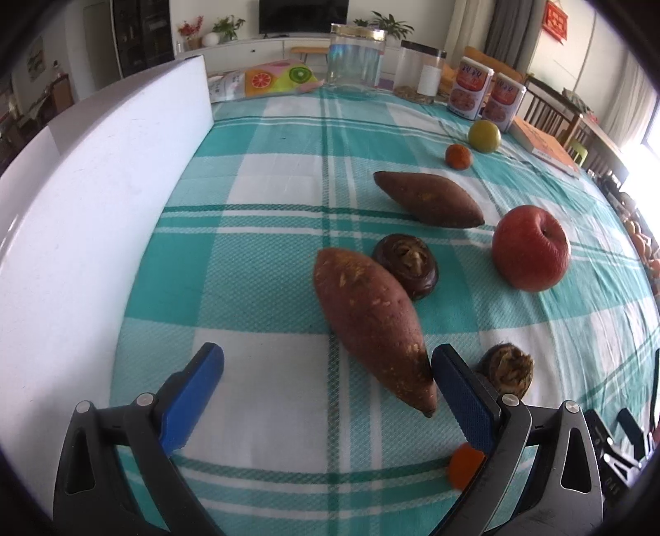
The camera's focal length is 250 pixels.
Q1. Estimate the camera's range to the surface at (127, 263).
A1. Its depth is about 0.133 metres.

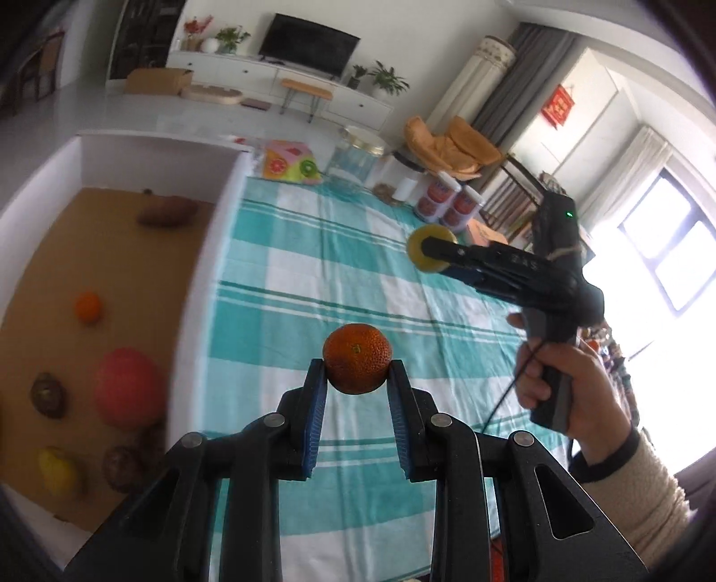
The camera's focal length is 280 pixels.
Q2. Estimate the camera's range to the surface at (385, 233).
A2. Its depth is about 0.522 metres.

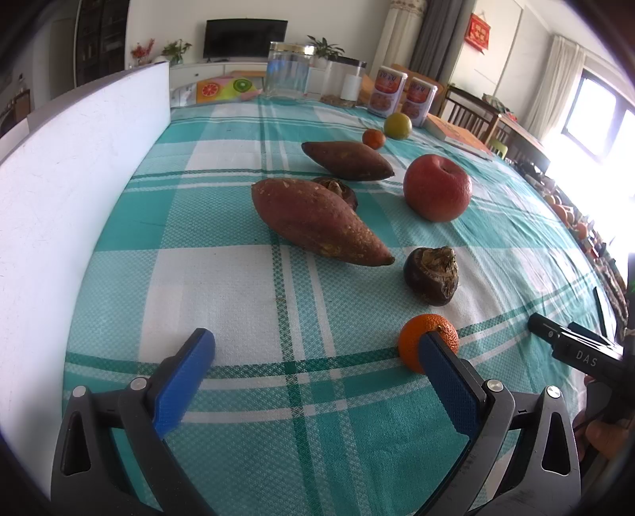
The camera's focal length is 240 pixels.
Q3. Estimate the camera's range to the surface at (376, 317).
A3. Its depth is about 0.139 metres.

